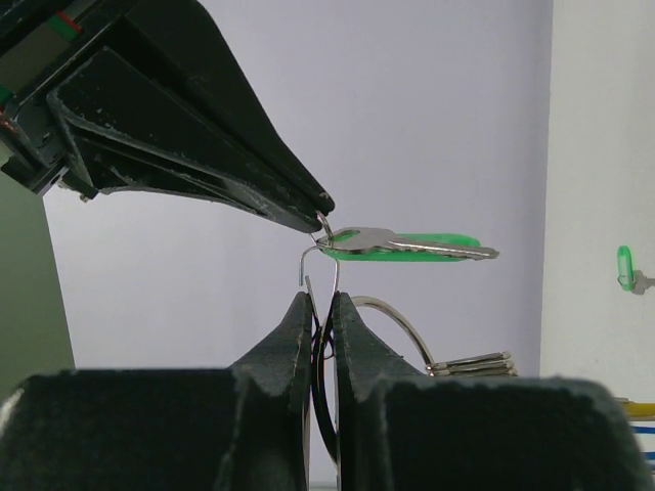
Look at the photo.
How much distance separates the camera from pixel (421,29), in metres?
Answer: 0.626 m from the camera.
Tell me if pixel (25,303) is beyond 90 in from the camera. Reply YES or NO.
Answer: NO
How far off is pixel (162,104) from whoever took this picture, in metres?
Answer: Close to 0.111 m.
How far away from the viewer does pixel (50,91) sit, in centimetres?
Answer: 10.2 cm or so.
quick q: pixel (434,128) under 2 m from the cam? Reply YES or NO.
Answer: YES
